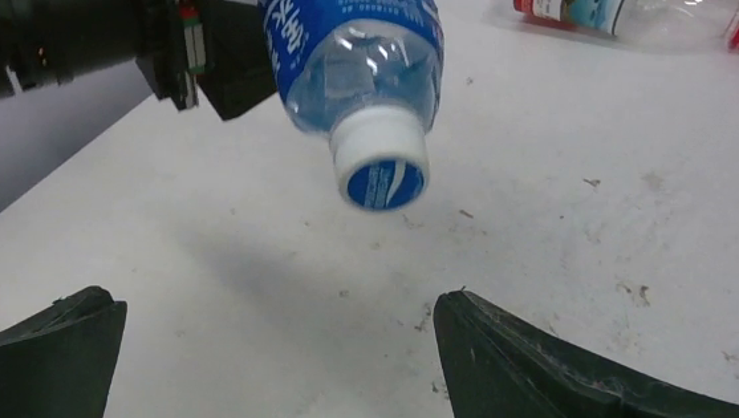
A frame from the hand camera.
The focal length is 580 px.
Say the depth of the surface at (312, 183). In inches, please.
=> It's 19.5 in away.
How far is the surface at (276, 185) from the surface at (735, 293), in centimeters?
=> Around 33.3 cm, point to point.
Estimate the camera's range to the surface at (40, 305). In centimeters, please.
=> It's 45.8 cm away.
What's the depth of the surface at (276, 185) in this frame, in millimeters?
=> 501 mm.
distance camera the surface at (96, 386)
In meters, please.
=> About 0.122 m from the camera.
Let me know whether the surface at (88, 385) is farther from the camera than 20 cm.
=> nope
